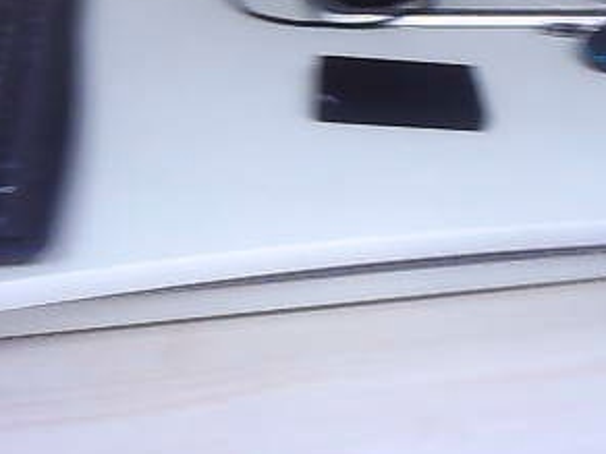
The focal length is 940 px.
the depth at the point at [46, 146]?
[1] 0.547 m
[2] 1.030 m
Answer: [1]
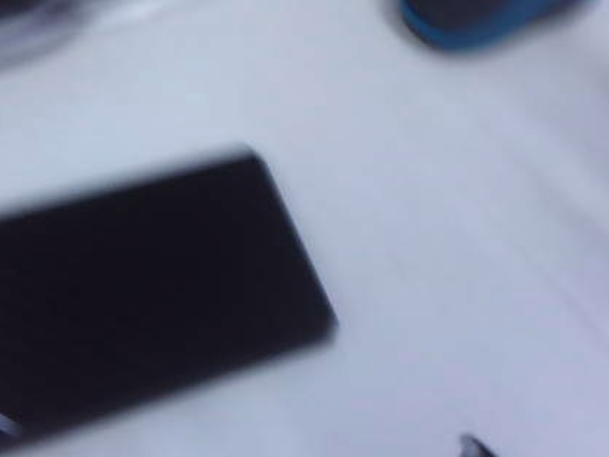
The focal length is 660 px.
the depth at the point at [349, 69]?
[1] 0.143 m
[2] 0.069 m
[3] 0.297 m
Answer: [3]
